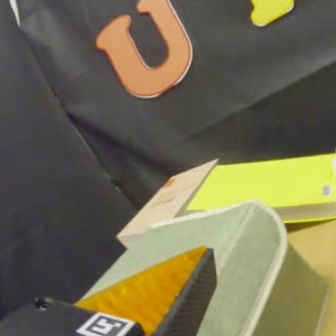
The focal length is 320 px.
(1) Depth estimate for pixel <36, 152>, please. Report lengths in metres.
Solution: The camera is 1.021m from pixel <36, 152>.
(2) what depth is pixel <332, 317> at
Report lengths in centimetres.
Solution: 26.0cm, roughly.
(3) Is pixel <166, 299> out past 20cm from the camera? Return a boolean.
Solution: False
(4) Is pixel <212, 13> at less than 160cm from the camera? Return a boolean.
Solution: True
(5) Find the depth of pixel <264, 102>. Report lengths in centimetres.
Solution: Estimated at 75.4cm.
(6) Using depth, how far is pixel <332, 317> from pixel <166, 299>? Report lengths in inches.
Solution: That's roughly 9.6in.
